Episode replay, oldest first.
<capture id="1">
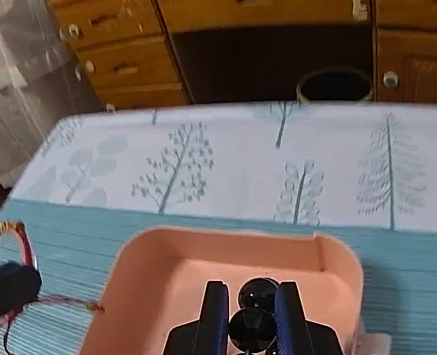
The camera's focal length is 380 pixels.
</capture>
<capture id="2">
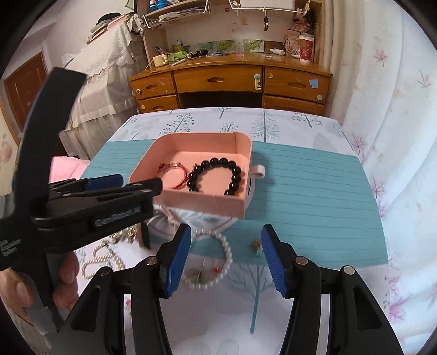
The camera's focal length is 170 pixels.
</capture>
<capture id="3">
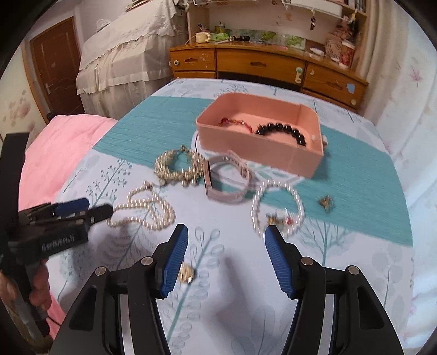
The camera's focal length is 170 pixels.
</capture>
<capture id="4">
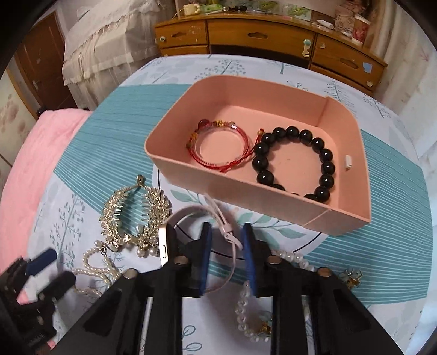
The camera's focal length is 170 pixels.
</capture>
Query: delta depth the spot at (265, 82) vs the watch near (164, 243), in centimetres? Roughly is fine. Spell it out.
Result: four centimetres
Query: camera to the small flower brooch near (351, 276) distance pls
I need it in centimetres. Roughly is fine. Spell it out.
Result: ten centimetres
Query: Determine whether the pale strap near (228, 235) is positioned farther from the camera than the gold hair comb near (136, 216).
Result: no
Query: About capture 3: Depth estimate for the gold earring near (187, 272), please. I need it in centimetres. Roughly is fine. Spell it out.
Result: fifteen centimetres
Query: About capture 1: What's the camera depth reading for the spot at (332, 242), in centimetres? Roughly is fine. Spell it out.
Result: twenty-five centimetres
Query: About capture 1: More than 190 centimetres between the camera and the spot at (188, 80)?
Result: no
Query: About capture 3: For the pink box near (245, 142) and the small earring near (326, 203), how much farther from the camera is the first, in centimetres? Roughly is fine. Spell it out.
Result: three centimetres
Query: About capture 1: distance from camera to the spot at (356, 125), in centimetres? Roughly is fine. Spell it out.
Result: thirty-eight centimetres
